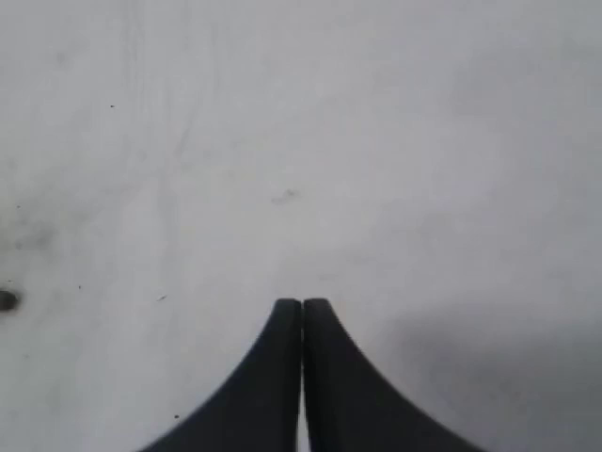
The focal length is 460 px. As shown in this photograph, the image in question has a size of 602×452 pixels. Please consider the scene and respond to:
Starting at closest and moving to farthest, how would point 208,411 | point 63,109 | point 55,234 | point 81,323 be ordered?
1. point 208,411
2. point 81,323
3. point 55,234
4. point 63,109

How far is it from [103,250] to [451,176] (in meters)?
0.17

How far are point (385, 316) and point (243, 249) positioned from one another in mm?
69

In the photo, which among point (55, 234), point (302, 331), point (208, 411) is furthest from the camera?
point (55, 234)

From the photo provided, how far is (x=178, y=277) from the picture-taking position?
20.5cm

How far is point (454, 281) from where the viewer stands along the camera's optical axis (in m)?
0.16

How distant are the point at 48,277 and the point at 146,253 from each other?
0.06m

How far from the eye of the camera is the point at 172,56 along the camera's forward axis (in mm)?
282

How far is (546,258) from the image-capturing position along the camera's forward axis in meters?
0.16

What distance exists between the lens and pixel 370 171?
7.73 inches

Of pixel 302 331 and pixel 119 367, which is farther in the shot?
pixel 119 367

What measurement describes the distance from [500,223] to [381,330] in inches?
2.27

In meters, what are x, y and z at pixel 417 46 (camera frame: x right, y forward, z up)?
(0.054, 0.219, 0.075)

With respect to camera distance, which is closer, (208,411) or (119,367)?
(208,411)

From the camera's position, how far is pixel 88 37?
1.063ft

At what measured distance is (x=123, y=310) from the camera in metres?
0.21

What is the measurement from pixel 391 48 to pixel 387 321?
13.2 cm

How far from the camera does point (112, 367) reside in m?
0.20

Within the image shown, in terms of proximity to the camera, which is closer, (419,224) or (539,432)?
(539,432)

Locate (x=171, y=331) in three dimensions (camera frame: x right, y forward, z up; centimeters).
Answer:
(-5.5, 19.3, -5.3)

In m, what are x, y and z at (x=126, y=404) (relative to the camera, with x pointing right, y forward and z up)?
(-0.070, 0.185, -0.079)

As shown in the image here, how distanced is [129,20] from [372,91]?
0.20m

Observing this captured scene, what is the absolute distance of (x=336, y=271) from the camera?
18.0 centimetres
